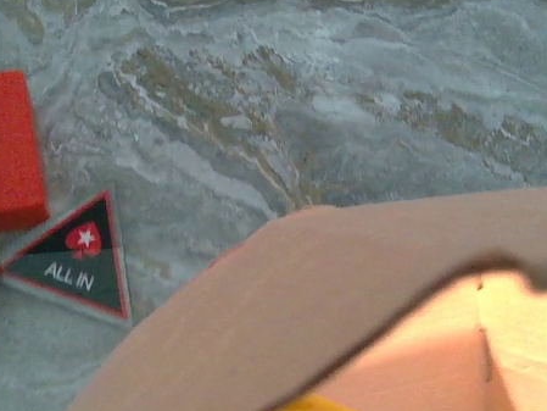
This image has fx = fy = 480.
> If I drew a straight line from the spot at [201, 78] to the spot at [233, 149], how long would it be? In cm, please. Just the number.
4
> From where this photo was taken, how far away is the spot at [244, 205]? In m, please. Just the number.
0.24
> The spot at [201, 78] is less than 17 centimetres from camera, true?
No
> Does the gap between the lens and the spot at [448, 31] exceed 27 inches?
No
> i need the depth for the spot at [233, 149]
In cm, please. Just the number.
25
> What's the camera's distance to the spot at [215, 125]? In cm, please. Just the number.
25
